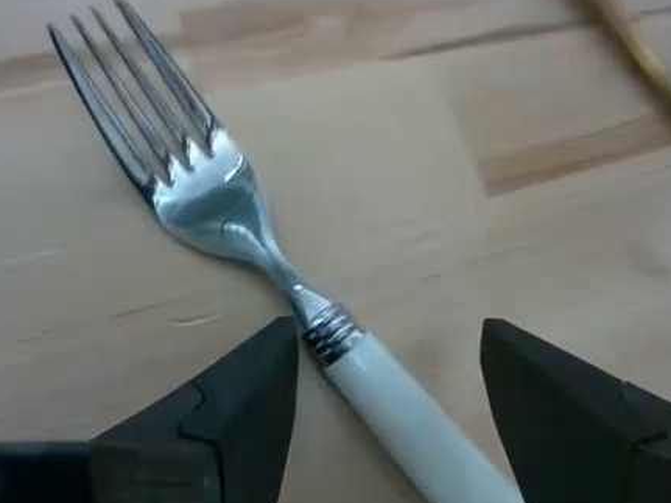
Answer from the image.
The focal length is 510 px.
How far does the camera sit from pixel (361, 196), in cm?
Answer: Roughly 12.7 cm from the viewpoint.
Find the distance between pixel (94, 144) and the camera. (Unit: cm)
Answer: The depth is 11.3 cm.
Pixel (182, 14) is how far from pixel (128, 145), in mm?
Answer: 38 mm
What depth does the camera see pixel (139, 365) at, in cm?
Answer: 10.6 cm from the camera.
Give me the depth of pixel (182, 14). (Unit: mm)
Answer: 125 mm or so.
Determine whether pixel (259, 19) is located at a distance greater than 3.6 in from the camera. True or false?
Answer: true
